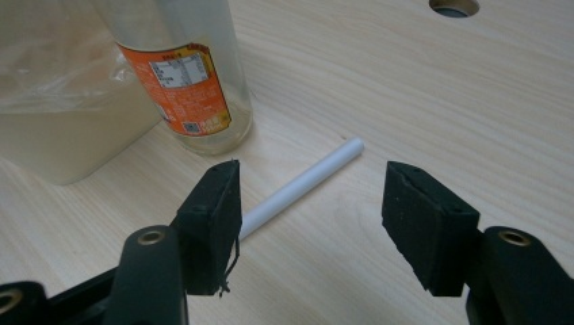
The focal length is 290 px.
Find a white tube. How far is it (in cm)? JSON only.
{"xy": [341, 156], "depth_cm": 20.5}
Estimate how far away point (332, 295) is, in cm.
16.5
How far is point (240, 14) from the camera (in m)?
0.32
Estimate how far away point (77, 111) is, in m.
0.17
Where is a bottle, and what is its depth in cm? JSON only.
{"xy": [173, 34], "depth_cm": 14.3}
